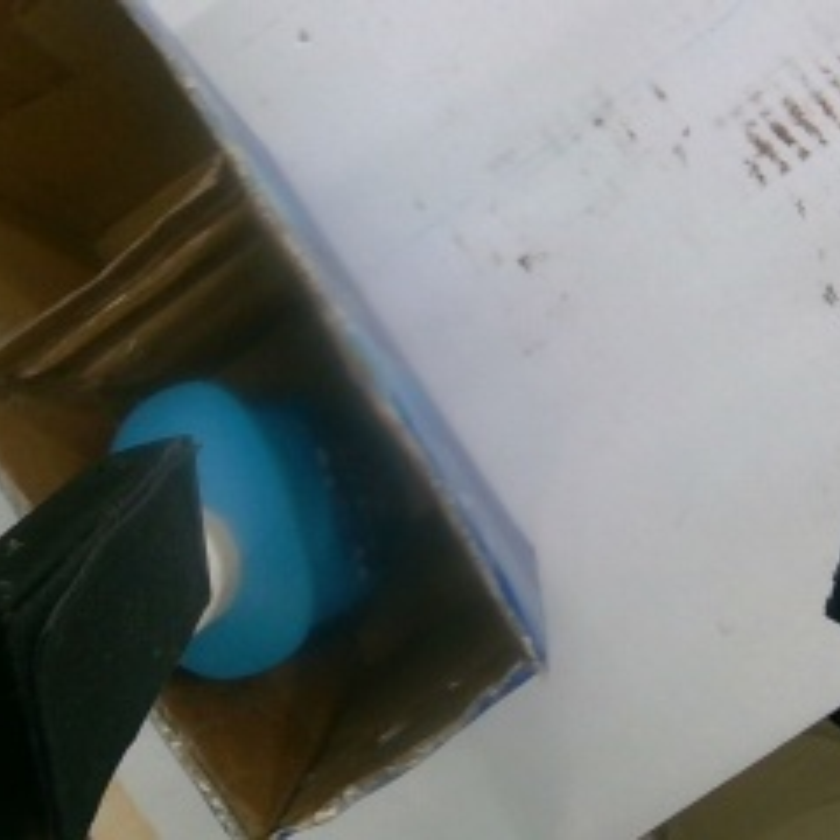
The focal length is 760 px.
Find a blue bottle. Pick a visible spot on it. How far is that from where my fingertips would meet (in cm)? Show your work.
Where the fingertips would meet: at (514, 464), depth ≈ 11.2 cm
Blue bottle: at (281, 547), depth ≈ 20.1 cm
Forward = object depth − fingertip depth = 20.1 − 11.2 = 8.9 cm
Right of the fingertips ≈ -5.3 cm
Down from the fingertips ≈ 2.8 cm
Distance = √(forward² + right² + down²) = √(8.9² + (-5.3)² + 2.8²) = 10.7 cm
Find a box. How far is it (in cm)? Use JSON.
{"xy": [64, 260], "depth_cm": 32.5}
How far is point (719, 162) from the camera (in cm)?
35.8
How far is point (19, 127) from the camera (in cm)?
27.4
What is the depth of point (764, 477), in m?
0.35
